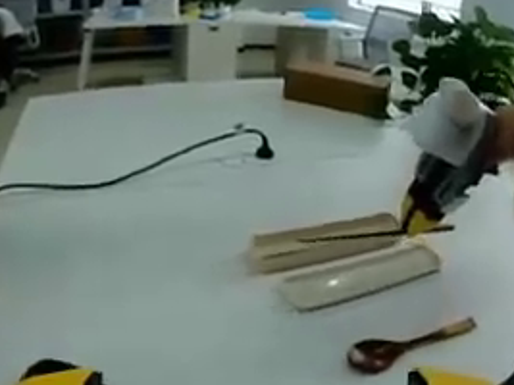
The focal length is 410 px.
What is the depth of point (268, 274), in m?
0.515
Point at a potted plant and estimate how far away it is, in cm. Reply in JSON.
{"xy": [480, 51], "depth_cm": 99.1}
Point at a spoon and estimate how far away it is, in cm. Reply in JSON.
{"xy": [372, 357], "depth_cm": 38.6}
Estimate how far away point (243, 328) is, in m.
0.432
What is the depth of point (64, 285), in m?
0.454
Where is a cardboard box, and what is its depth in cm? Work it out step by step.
Location: (347, 89)
Opposite edges: (283, 76), (387, 98)
Size in the image = √((387 - 283)² + (98 - 76)²) = 106 px
Actual size ≈ 30.7 cm
Depth = focal length · actual size / size in the image = 410 · 30.7 / 106 = 118.7 cm
